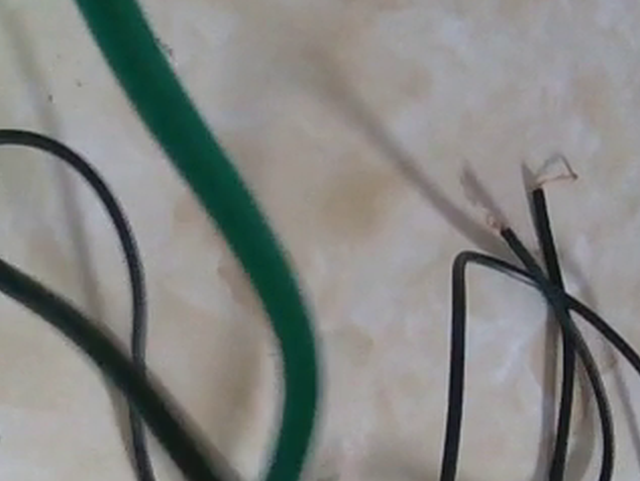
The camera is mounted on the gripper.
Report the depth value at pixel (x=471, y=61). (in inches) Round it. Format: JSON Answer: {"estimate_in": 10}
Report the depth value at pixel (x=190, y=77). (in inches) Round it. Format: JSON Answer: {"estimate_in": 8}
Report the depth value at pixel (x=45, y=372). (in inches) Round it. Format: JSON Answer: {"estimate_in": 7}
